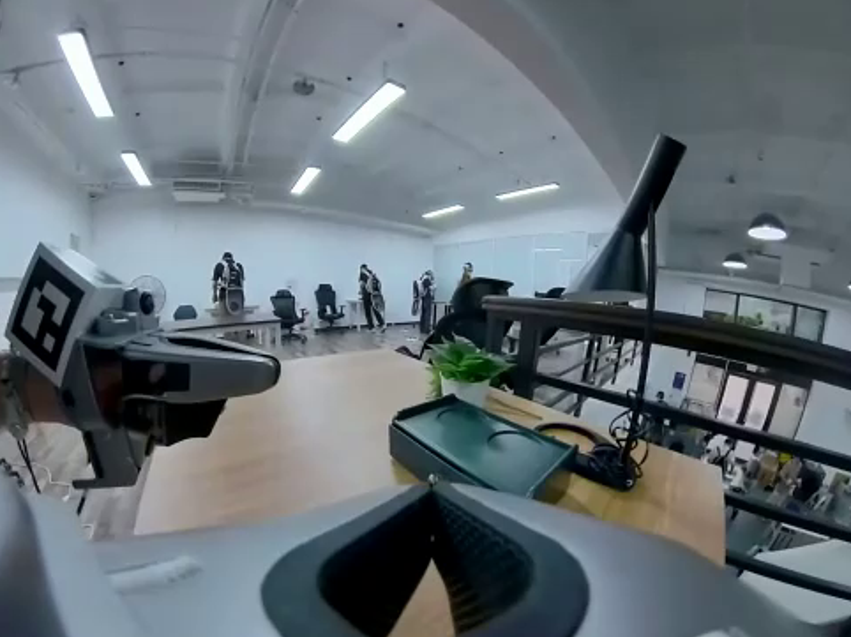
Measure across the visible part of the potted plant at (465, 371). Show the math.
Actual size ≈ 13.8 cm
Edges: (430, 364), (494, 377)
Apparent size = √((494 - 430)² + (377 - 364)²) = 65 px
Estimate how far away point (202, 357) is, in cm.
13.9
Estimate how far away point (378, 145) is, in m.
3.824
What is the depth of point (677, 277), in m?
4.302
